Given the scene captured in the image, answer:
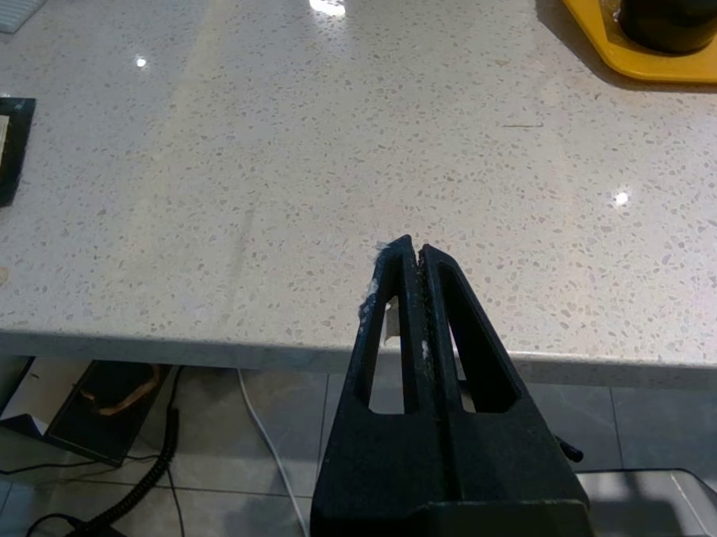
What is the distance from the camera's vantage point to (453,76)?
13.54 inches

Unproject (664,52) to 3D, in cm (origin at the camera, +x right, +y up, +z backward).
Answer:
(20.7, 14.6, -34.6)

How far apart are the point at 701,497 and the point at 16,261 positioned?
913mm

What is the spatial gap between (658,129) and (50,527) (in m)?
1.189

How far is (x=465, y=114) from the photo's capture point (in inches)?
12.83

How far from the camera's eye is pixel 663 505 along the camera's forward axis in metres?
0.759

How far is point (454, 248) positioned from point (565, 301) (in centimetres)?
6.2

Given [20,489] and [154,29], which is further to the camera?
[20,489]

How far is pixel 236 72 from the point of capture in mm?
351

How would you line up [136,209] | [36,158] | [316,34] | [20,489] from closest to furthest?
1. [136,209]
2. [36,158]
3. [316,34]
4. [20,489]

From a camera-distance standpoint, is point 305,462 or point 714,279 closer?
point 714,279

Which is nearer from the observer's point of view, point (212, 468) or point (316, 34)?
point (316, 34)

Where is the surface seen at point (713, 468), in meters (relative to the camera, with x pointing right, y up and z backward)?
(0.692, -0.390, -0.977)

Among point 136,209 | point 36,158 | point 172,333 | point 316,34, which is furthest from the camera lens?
point 316,34

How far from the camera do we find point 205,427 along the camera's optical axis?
43.46 inches

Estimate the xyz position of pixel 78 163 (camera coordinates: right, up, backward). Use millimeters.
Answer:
(-168, 63, -315)

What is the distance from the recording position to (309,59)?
0.356 m

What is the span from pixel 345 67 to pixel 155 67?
0.129 meters

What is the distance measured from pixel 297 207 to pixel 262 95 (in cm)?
9.4

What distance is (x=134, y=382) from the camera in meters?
1.026

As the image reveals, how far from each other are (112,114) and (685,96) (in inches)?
14.49

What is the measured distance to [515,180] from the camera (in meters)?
0.298

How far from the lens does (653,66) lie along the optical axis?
338 mm
